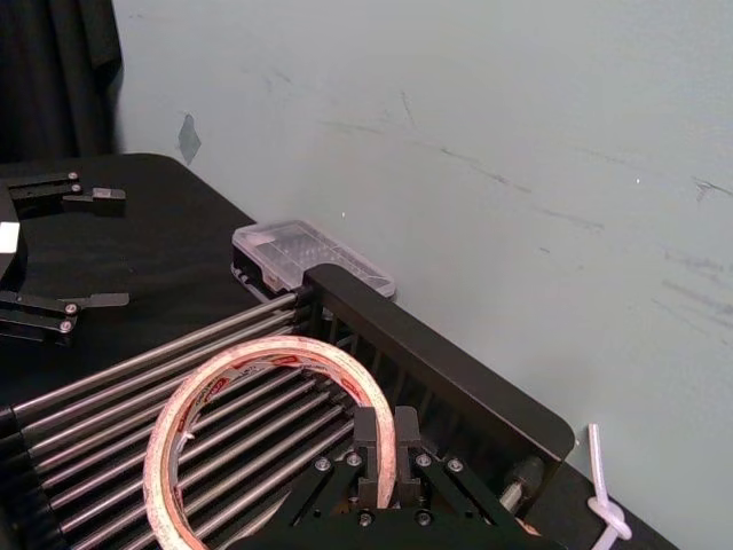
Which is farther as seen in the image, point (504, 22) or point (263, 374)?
point (263, 374)

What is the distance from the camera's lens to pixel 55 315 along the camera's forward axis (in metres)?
0.224

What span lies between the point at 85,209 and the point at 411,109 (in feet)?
0.820

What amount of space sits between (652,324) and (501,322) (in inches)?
4.28

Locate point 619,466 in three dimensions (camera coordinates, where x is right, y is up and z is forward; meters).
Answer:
(0.181, -0.134, 0.323)

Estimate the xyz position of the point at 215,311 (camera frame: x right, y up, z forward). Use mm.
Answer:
(-144, -28, 423)

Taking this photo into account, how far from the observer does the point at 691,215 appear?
253 mm

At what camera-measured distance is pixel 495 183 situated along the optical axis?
33.4 cm

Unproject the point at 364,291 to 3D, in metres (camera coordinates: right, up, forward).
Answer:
(-0.003, -0.008, 0.335)

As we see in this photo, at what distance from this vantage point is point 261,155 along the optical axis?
0.544m

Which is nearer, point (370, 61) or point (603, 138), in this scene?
point (603, 138)

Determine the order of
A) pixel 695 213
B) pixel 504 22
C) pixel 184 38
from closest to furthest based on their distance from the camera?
pixel 695 213, pixel 504 22, pixel 184 38

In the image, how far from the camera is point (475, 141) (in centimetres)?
33.6

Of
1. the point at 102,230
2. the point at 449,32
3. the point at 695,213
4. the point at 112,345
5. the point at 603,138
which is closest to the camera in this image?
the point at 695,213

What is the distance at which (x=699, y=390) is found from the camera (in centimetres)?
27.4

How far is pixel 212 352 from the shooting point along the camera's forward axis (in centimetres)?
29.8

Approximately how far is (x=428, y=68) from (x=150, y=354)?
0.285 meters

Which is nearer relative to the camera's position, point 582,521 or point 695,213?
point 695,213

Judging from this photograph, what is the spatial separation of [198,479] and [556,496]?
0.242m

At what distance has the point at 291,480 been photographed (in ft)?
0.936

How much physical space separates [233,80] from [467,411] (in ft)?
1.576

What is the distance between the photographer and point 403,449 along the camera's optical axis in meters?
0.160

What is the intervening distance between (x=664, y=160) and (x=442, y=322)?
8.38 inches
